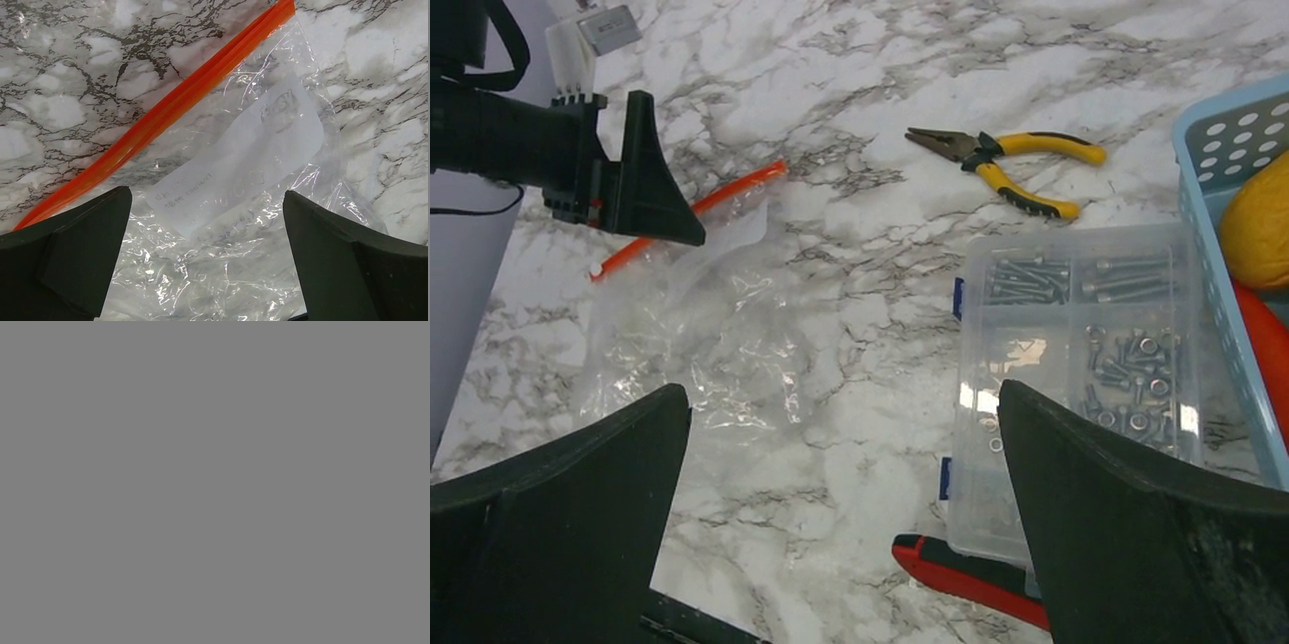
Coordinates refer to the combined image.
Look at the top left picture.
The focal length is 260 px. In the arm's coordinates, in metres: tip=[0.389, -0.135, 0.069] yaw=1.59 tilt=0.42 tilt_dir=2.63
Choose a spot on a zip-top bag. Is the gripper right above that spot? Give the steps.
Zip-top bag: pixel (254, 221)
Where the gripper would land: (191, 156)
Error right in the image ≈ 0.056 m
Error up in the image ≈ -0.077 m
Image right, in the arm's axes = (cos(yaw), sin(yaw)) = (cos(1.59), sin(1.59)) = (-0.019, 1.000)
Image up, in the arm's axes = (-sin(yaw), cos(yaw)) = (-1.000, -0.019)
Move = error right × image right + error up × image up = 0.056 × (-0.019, 1.000) + (-0.077) × (-1.000, -0.019) = (0.076, 0.057) m
Target = tip + move = (0.389, -0.135) + (0.076, 0.057) = (0.465, -0.078) m
Distance to move = √(0.076² + 0.057²) = 0.095 m
Lined up (within 0.02 m)? 0.095 ≥ 0.02, so no
